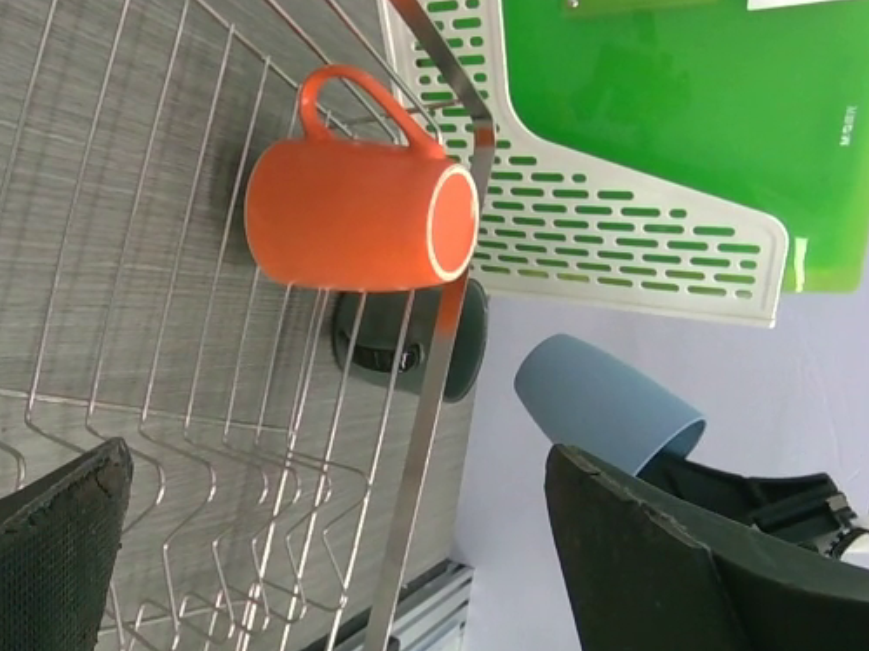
Input: Can you tell me if the orange round mug at [349, 214] is too wide for a gripper that opens to 9.8 inches?
Output: No
Input: To get to the dark grey mug at [377, 342], what vertical direction in the photo does the orange round mug at [349, 214] need to move in?
Output: Down
